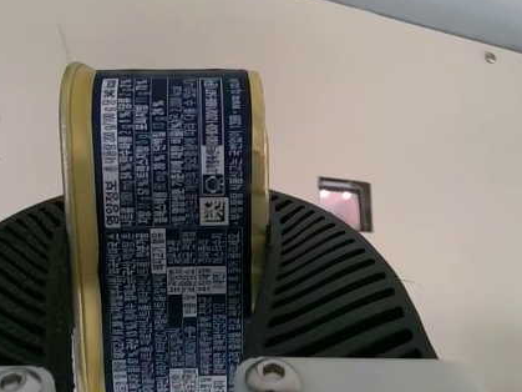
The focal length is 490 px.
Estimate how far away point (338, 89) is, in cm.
52.3
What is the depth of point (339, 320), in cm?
8.7
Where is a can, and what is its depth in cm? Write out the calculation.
Location: (165, 172)
Opposite edges: (70, 240), (265, 229)
Size in the image = √((265 - 70)² + (240 - 229)²) = 195 px
Actual size ≈ 4.6 cm
Depth = focal length · actual size / size in the image = 490 · 4.6 / 195 = 11.6 cm
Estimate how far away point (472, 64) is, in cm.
60.1
